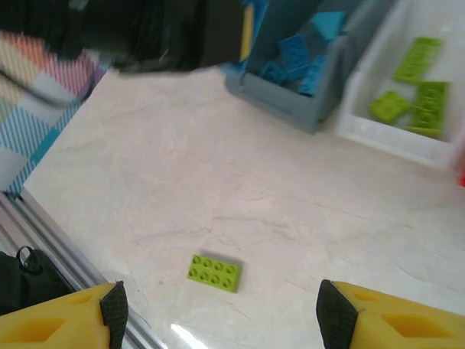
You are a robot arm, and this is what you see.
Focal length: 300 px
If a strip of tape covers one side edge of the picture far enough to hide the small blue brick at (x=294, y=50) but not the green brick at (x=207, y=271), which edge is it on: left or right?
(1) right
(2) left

(1)

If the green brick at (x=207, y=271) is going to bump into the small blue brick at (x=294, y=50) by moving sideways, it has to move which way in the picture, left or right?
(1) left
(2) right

(2)

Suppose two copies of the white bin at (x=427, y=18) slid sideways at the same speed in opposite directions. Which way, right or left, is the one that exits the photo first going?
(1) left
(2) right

(2)

